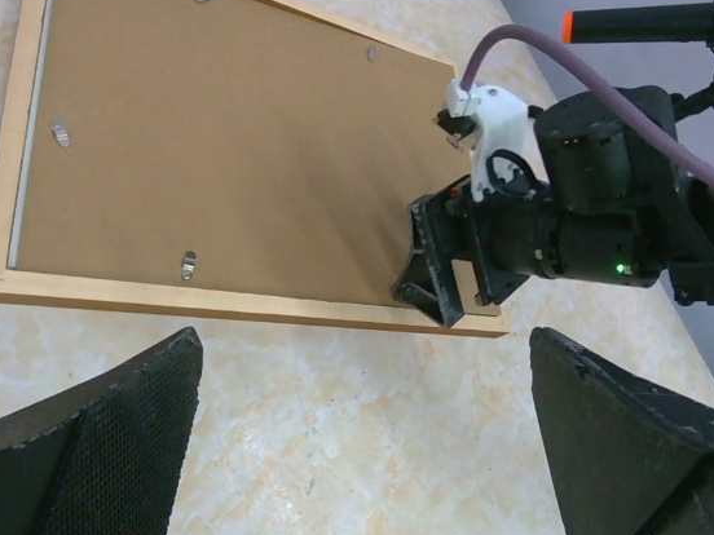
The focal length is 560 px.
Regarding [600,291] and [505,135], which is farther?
[600,291]

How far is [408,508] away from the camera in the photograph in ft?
1.438

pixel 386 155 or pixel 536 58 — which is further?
pixel 536 58

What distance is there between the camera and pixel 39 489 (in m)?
0.073

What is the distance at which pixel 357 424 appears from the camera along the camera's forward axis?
0.443 meters

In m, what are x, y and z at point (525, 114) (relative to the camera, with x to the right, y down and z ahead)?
(0.117, -0.106, 0.384)

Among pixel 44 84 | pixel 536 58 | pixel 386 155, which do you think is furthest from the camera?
pixel 536 58

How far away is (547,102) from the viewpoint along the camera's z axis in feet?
2.573

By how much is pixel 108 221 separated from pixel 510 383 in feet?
1.267

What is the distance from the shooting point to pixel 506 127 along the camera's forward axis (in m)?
0.378

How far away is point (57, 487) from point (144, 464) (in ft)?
0.103

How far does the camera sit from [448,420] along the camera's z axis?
490mm

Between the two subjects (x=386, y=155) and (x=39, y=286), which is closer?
(x=39, y=286)

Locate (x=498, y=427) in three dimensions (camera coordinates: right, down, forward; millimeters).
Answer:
(132, 148, 515)

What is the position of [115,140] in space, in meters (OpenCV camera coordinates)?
(-0.184, -0.097, 0.427)

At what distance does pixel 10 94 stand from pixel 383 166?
1.052ft

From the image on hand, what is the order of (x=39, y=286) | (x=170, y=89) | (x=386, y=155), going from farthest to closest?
(x=386, y=155) → (x=170, y=89) → (x=39, y=286)

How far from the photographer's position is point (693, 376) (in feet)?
2.342

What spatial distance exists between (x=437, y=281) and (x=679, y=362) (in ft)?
1.580

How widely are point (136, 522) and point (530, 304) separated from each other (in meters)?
0.547

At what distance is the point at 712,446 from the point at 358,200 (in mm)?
469

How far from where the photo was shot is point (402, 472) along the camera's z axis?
1.471 ft

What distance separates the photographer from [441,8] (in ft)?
2.405
